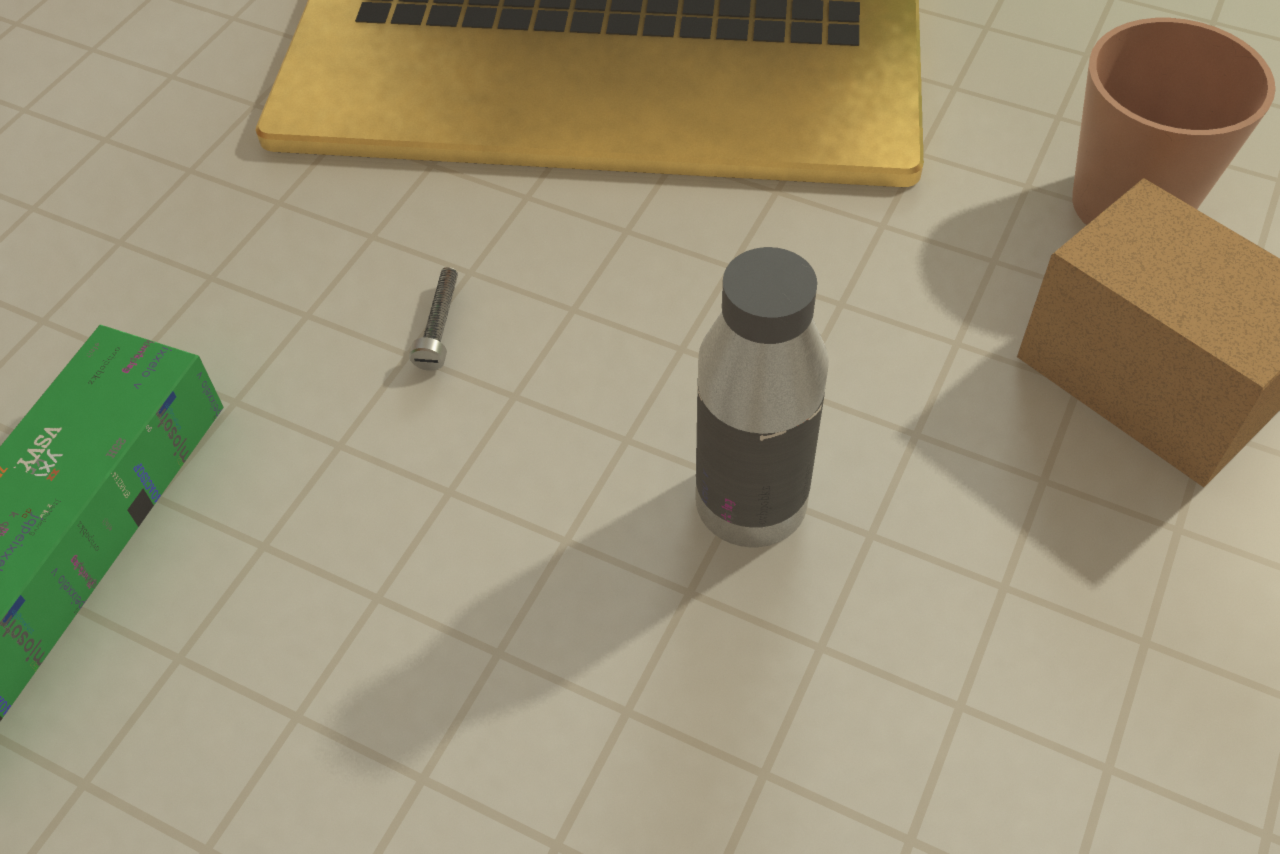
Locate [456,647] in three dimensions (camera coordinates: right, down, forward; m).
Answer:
(-0.068, 0.082, 0.480)

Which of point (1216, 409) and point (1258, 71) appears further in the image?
point (1258, 71)

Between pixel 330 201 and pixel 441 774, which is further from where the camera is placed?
pixel 330 201

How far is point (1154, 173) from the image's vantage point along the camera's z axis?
0.55m

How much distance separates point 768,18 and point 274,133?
259mm

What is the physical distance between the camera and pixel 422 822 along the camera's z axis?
0.44 m

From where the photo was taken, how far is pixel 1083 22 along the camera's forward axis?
2.241ft

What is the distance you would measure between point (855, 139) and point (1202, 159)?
6.15 inches

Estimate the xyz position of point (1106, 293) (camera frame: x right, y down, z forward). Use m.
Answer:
(0.177, -0.051, 0.490)

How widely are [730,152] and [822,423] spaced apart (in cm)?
15.5

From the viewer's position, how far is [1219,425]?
0.48 m

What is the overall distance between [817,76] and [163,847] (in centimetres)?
45.4

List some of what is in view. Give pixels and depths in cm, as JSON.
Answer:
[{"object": "cup", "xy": [1170, 93], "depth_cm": 58.5}, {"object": "bolt", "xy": [430, 343], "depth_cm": 54.6}]

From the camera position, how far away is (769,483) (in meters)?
0.47

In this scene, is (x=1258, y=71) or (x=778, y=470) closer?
(x=778, y=470)

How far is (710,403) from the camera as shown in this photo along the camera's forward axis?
441mm

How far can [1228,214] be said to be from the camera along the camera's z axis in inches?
23.58

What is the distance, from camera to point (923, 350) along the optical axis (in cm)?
55.6
